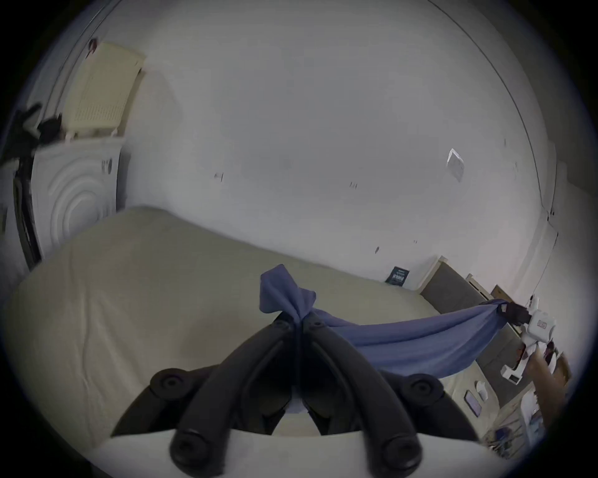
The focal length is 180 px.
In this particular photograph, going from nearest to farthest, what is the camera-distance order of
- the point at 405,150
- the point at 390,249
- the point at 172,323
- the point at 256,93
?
the point at 172,323 → the point at 256,93 → the point at 405,150 → the point at 390,249

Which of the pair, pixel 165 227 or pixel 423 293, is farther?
pixel 423 293

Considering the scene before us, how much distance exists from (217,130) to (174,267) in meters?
0.642

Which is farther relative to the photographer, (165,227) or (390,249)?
(390,249)

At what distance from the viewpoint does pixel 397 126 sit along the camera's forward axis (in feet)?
2.365

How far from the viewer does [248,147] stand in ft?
2.393

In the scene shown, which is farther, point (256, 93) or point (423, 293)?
point (423, 293)

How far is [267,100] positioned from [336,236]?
0.785m

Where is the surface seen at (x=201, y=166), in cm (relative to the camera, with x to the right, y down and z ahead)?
(-47.9, -36.0, 73.8)

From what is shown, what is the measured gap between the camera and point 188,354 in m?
0.281

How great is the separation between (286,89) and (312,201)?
57.6 cm

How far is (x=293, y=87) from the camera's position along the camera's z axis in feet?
2.047

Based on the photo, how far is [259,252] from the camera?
0.825 m

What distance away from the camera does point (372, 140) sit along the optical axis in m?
0.753

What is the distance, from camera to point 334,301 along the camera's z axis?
0.698 meters

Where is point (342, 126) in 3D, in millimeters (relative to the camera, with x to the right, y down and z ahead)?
(206, -545, 719)

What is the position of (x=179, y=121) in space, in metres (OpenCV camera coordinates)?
(-0.604, -0.597, 0.620)

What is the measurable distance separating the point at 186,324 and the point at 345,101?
1061 mm

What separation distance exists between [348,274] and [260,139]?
2.814ft

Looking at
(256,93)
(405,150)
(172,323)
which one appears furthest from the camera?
(405,150)

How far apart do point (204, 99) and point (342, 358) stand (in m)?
1.025

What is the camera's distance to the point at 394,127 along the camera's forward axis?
723mm

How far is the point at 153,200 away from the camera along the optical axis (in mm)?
763
